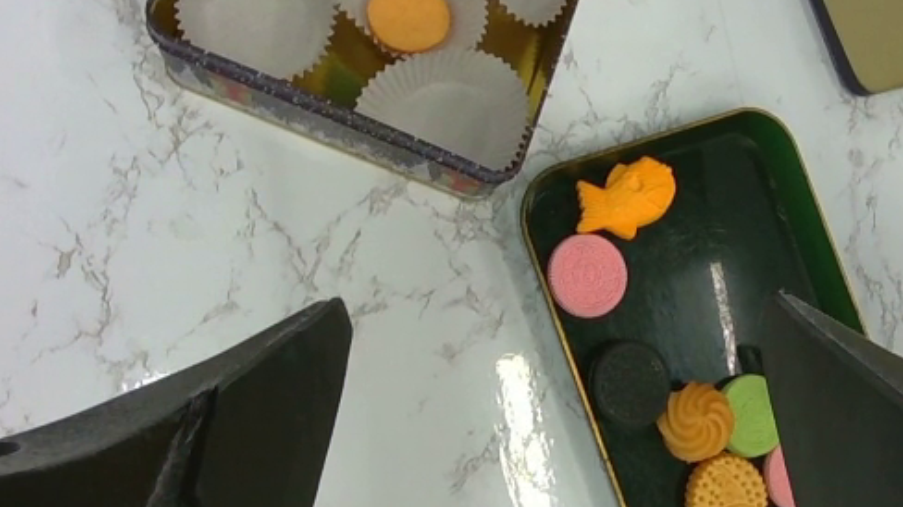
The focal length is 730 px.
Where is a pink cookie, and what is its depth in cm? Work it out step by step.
Position in the image: (587, 265)
Edges: (587, 235), (587, 317)
Size in the image = 317 − 235 = 82 px
True size ≈ 4.3 cm
Distance = focal length × true size / size in the image = 730 × 4.3 / 82 = 38.3 cm
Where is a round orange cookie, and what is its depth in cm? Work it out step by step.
Position in the image: (698, 419)
Edges: (663, 438), (729, 405)
Size in the image = √((729 − 663)² + (438 − 405)²) = 74 px
True size ≈ 3.9 cm
Distance = focal length × true size / size in the image = 730 × 3.9 / 74 = 38.5 cm
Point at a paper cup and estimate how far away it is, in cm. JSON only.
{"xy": [254, 6], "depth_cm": 35.2}
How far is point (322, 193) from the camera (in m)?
0.355
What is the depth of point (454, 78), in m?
0.363
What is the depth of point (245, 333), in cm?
33.2
